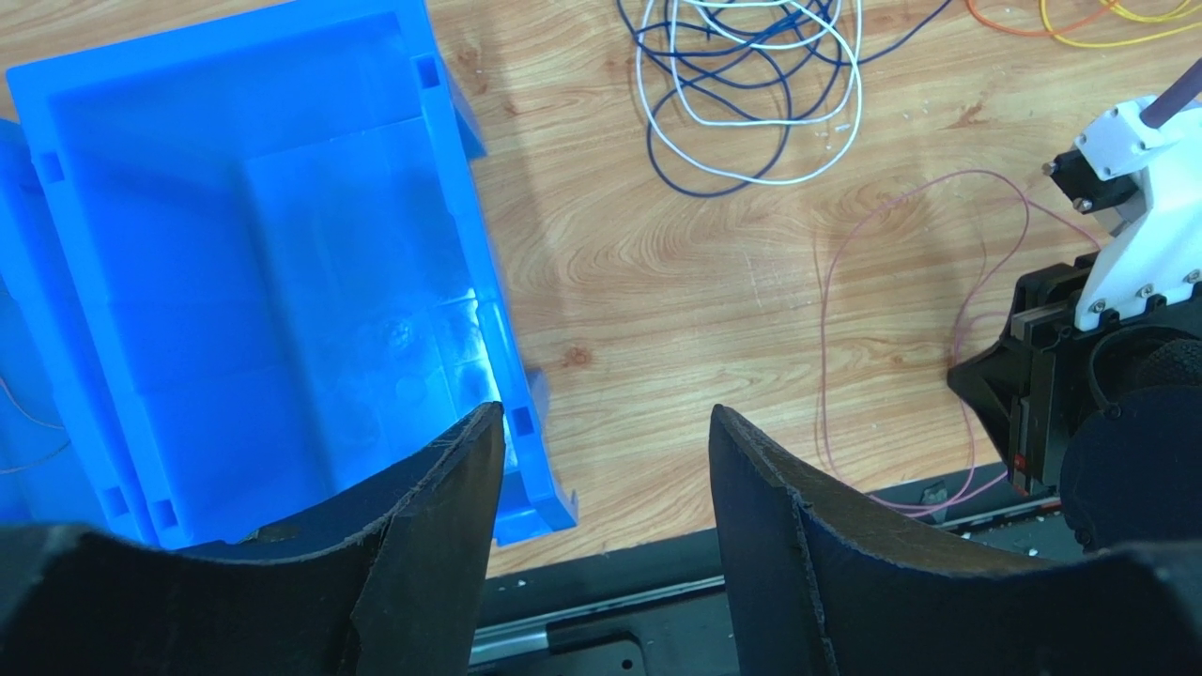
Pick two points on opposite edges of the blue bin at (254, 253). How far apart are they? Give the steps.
Real span: about 17.1 cm
Opposite edges: (44, 361), (490, 247)
Apparent span = sqrt((490 - 44)^2 + (361 - 247)^2) = 460 px
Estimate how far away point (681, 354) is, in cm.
34.9
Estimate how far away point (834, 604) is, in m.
0.066
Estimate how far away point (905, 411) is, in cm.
35.8
